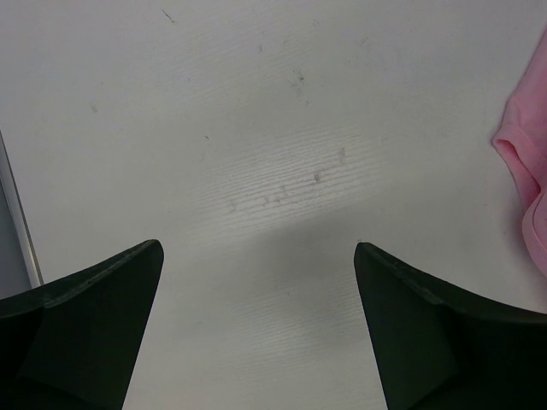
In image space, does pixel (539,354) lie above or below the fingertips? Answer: below
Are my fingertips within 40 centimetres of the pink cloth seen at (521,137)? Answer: yes
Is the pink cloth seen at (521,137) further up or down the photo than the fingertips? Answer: up
